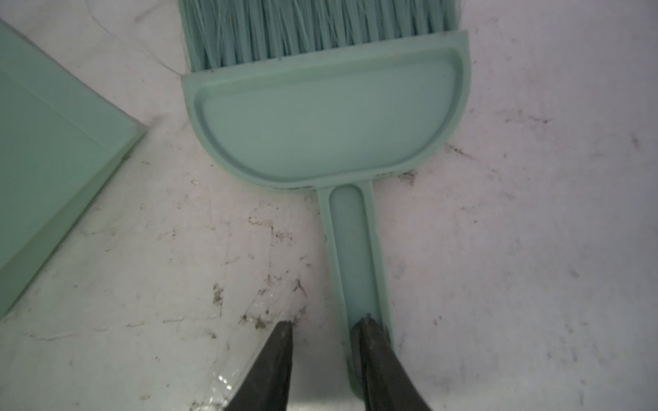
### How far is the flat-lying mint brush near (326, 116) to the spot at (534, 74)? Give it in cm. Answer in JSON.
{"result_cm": 9.7}

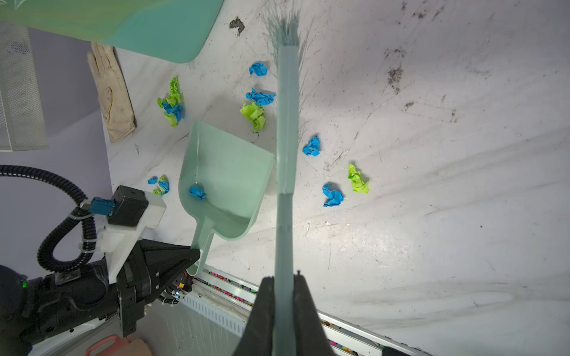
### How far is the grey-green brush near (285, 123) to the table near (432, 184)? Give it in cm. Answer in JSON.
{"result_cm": 22.4}

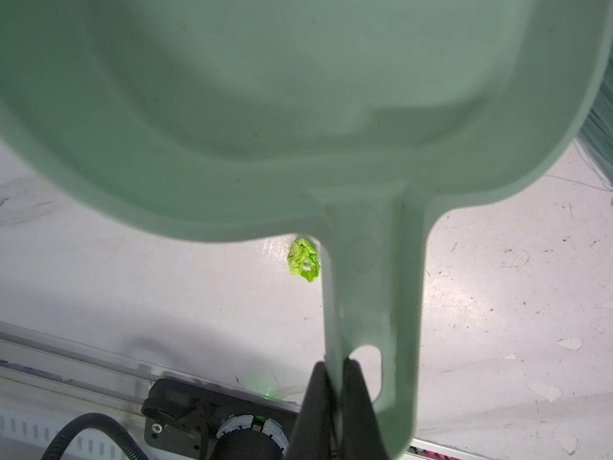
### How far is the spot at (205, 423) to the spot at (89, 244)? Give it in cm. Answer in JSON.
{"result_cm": 16.9}

